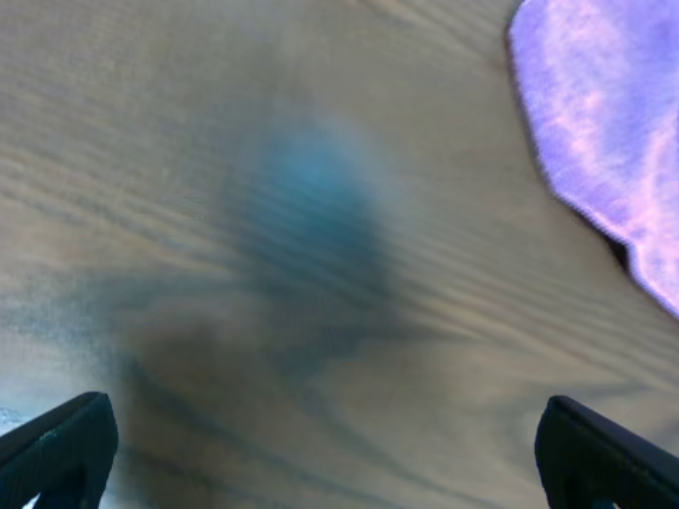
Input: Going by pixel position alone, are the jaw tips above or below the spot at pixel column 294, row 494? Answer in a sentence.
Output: The jaw tips appear above the spot at pixel column 294, row 494 in the image.
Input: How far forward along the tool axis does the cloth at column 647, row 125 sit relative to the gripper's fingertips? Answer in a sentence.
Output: Depth-wise, along the approach, the cloth at column 647, row 125 lies in front of the fingers by 25.8 centimeters.
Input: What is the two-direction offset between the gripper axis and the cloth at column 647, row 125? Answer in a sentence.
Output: Depth aside, aligning with the cloth at column 647, row 125 needs a move of 22.9 centimeters right and 1.4 centimeters up.
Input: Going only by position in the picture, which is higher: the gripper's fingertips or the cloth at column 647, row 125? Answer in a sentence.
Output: In the picture, the cloth at column 647, row 125 appears higher than the gripper's fingertips.
